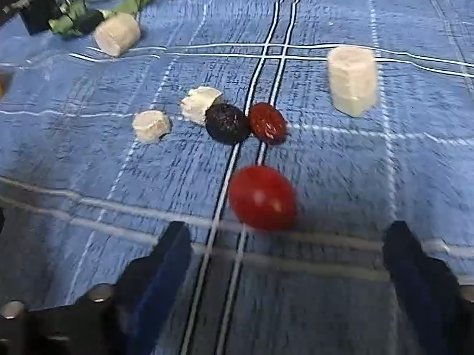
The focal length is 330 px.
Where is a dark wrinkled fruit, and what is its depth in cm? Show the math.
Position in the image: (226, 122)
Edges: (207, 109), (245, 139)
Size in the image = √((245 - 207)² + (139 - 109)²) = 48 px
True size ≈ 2.6 cm
Depth = focal length · true size / size in the image = 330 · 2.6 / 48 = 17.9 cm
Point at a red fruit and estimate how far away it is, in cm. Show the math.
Position in the image: (263, 198)
Edges: (227, 198), (296, 198)
Size in the image = 296 - 227 = 69 px
True size ≈ 2.8 cm
Depth = focal length · true size / size in the image = 330 · 2.8 / 69 = 13.4 cm
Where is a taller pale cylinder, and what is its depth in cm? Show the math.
Position in the image: (351, 80)
Edges: (350, 45), (356, 117)
Size in the image = √((356 - 350)² + (117 - 45)²) = 72 px
True size ≈ 4.0 cm
Depth = focal length · true size / size in the image = 330 · 4.0 / 72 = 18.3 cm
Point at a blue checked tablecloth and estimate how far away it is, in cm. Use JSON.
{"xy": [453, 110], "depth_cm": 18.1}
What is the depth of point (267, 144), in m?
0.176
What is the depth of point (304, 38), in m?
0.240
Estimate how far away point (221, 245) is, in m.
0.139
